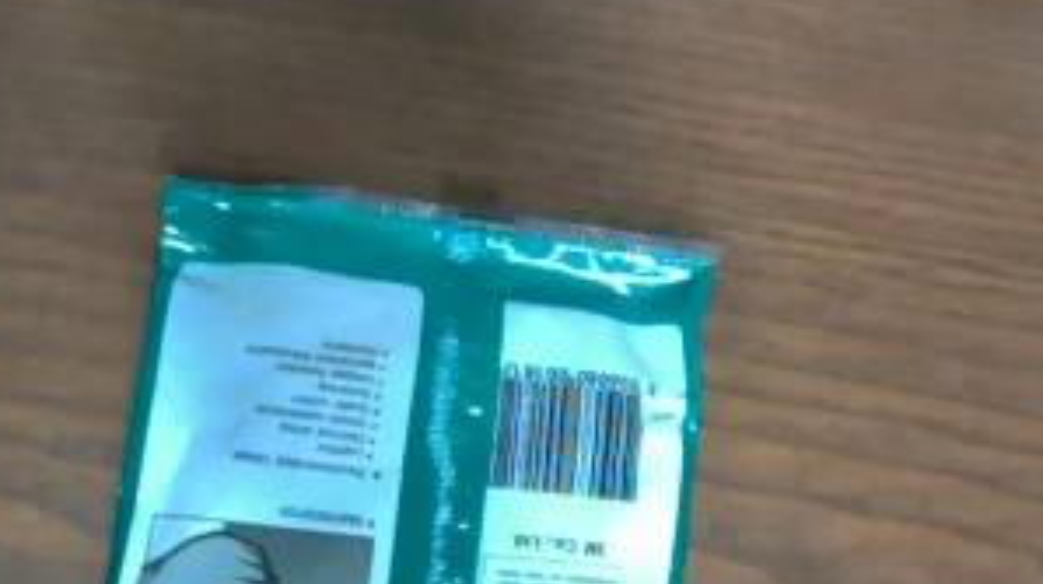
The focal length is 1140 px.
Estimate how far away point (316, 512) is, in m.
0.260
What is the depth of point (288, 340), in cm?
26.9
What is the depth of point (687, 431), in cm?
28.4
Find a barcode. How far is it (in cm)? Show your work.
Location: (565, 452)
Endpoints: (500, 425), (639, 439)
Size in the image = sqrt((639 - 500)^2 + (439 - 425)^2) = 140 px
Actual size ≈ 3.4 cm
Depth = focal length * actual size / size in the image = 1140 * 3.4 / 140 = 27.7 cm
